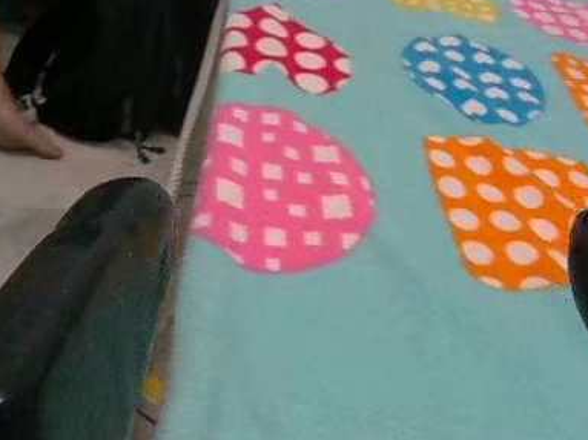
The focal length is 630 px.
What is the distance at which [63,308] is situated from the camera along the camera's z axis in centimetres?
6.7

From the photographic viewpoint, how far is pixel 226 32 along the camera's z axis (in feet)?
1.63

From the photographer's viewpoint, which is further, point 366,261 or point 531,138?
point 531,138

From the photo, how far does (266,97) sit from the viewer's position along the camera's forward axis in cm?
44.0

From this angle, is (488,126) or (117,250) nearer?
(117,250)

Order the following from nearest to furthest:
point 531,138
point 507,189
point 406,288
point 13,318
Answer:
1. point 13,318
2. point 406,288
3. point 507,189
4. point 531,138

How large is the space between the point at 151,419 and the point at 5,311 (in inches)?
8.52

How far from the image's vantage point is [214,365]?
27.9 cm

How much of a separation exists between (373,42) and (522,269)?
0.875ft

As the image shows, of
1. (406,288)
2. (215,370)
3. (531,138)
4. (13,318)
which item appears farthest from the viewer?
(531,138)

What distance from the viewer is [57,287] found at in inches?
2.74

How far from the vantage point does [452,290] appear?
13.39 inches

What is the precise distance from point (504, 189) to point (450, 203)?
0.05 m

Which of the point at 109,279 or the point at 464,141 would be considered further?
the point at 464,141

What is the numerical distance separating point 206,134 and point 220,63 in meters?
0.08

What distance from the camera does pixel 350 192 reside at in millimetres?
386

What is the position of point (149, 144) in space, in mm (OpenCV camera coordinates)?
(-230, -122, 1014)

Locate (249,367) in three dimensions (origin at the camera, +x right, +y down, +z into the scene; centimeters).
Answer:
(-1.9, 6.5, 28.4)

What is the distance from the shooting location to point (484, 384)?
0.979ft

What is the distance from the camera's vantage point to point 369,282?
33.4 cm

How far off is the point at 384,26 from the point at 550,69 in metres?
0.16

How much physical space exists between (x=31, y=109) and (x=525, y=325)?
0.89 metres

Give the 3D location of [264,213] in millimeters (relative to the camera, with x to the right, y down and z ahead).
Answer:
(-16, -4, 360)
